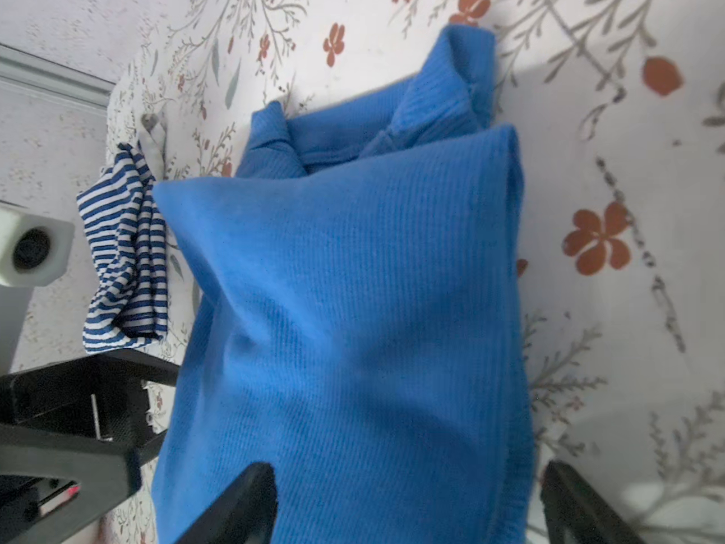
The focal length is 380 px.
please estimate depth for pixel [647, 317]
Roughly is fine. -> The depth is 78mm.
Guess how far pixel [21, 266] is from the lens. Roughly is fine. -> 181mm, roughly.
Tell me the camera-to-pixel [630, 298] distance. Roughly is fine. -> 81mm.
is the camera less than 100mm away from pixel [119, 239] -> No.
